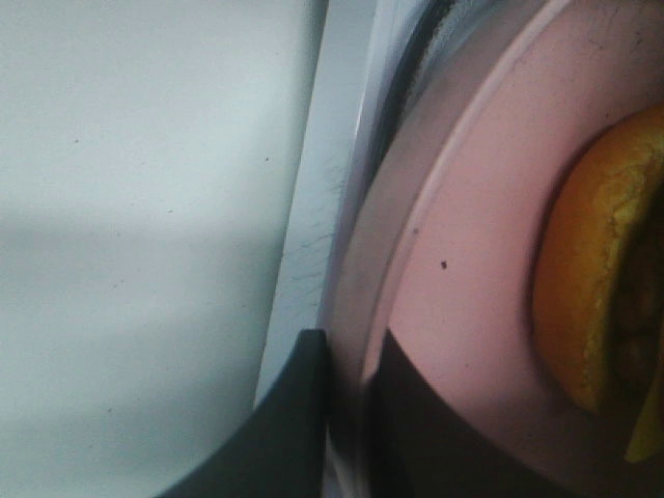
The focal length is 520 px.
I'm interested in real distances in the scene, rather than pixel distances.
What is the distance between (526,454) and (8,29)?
18.7 cm

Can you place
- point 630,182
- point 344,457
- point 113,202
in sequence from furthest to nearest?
1. point 113,202
2. point 630,182
3. point 344,457

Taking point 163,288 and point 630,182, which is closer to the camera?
point 630,182

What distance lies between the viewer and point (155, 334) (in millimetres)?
181

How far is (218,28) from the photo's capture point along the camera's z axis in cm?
17.7

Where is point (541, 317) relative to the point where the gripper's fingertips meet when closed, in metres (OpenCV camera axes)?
(0.059, -0.006, 0.027)

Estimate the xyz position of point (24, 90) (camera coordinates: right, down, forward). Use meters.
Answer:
(-0.085, -0.038, 0.144)

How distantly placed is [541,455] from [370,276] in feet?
0.338

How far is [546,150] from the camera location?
0.134m

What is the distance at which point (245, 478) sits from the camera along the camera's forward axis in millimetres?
61

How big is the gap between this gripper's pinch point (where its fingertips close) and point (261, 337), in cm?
9.4

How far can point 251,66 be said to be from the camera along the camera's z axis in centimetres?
18.7

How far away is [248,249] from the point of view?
200 millimetres

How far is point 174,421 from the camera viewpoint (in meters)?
0.192

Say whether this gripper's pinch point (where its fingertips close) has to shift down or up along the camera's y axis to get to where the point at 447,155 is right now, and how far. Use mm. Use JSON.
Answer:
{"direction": "up", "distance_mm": 43}

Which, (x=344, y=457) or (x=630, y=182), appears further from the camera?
(x=630, y=182)

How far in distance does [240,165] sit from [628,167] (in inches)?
4.88

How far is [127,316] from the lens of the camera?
0.174 meters

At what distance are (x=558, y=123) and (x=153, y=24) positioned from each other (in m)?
0.123

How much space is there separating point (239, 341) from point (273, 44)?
11.3cm

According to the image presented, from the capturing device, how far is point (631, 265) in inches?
5.34

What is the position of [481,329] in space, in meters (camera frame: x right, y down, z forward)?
(0.041, 0.027, 0.142)

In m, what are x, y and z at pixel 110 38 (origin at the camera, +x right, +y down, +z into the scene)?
(-0.066, -0.057, 0.156)

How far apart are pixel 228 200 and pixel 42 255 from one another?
63 mm

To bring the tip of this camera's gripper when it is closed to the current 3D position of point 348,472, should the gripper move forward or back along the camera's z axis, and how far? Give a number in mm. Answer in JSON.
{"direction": "back", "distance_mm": 29}

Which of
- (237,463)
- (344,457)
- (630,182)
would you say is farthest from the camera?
(630,182)

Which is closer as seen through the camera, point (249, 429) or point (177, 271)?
point (249, 429)
